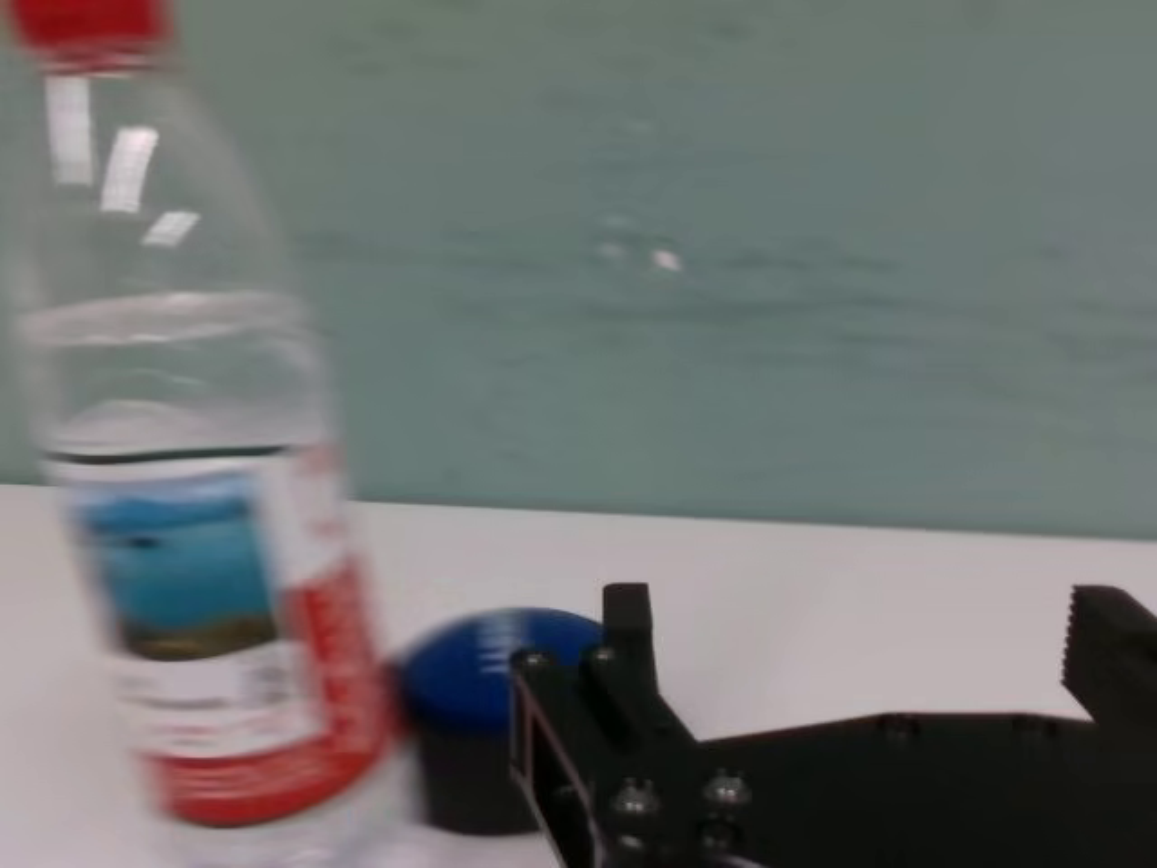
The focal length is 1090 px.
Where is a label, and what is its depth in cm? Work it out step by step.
Pixel: (219, 556)
Endpoints: (192, 457), (269, 817)
Size in pixels = sqrt((269 - 192)**2 + (817 - 457)**2) = 368 px
Actual size ~ 8.6 cm
Depth = focal length * actual size / size in pixels = 1090 * 8.6 / 368 = 25.5 cm
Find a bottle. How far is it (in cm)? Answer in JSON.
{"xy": [174, 371], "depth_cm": 22.6}
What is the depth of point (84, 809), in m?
0.334
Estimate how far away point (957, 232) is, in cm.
45.0
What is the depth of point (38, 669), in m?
0.431
